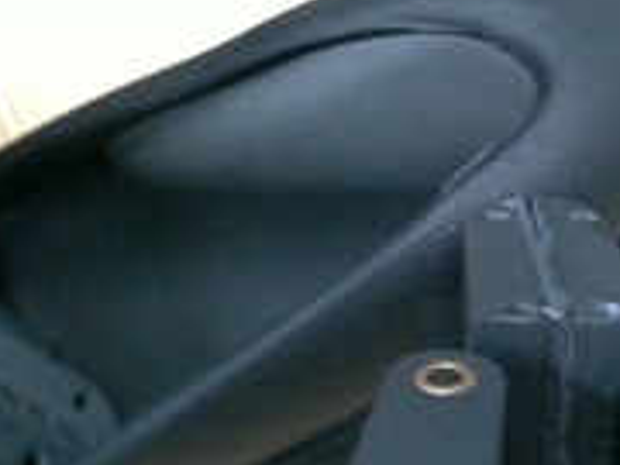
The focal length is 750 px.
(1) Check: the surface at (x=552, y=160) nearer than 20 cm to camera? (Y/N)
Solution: Y
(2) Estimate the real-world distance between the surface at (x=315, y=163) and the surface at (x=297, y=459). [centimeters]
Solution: Roughly 8.0 cm in a straight line.
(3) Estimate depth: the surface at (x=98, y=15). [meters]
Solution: Approximately 0.263 m.
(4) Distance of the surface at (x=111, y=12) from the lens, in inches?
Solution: It's about 10.3 in away.
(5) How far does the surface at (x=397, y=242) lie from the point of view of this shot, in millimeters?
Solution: It's about 94 mm away.
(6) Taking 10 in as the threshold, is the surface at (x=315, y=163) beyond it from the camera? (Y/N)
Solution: N
